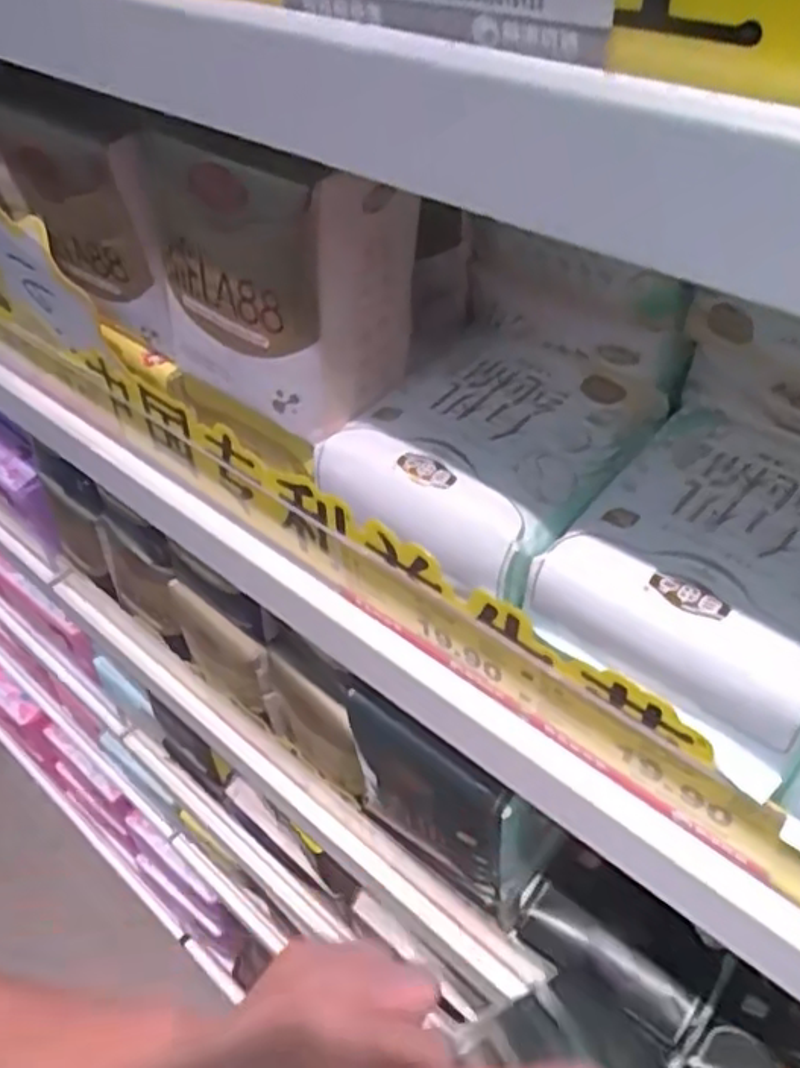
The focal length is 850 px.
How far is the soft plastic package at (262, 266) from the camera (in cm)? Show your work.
Edge pixels: (281, 155), (283, 429)
Physical span: about 10.5 cm
Span in the image = sqrt((283 - 281)^2 + (429 - 155)^2) = 274 px
Distance = focal length * physical span / span in the image = 850 * 10.5 / 274 = 32.6 cm
